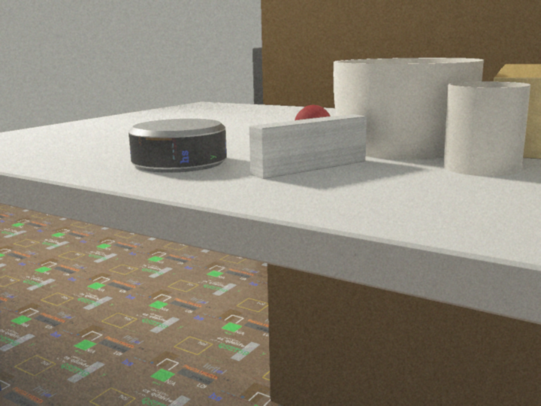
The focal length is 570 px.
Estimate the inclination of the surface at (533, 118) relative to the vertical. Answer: 0°
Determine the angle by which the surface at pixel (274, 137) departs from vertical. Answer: 0°
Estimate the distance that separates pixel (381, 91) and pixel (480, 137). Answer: 9.6 cm
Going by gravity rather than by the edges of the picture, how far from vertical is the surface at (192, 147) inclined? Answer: 0°
